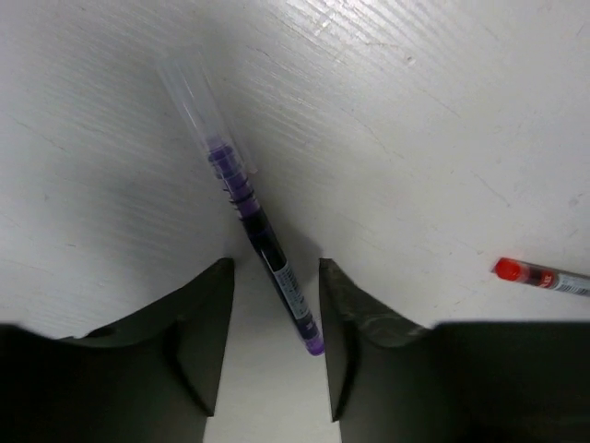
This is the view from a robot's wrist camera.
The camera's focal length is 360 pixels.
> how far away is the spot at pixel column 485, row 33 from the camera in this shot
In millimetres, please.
Roughly 116 mm.
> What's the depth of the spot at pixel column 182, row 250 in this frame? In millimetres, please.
Roughly 143 mm.
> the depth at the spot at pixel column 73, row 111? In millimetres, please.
Roughly 112 mm.
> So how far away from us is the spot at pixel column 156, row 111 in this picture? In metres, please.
Roughly 0.115 m.
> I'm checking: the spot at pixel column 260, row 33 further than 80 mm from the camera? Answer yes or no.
Yes.
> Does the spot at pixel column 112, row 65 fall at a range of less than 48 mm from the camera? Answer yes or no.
No.
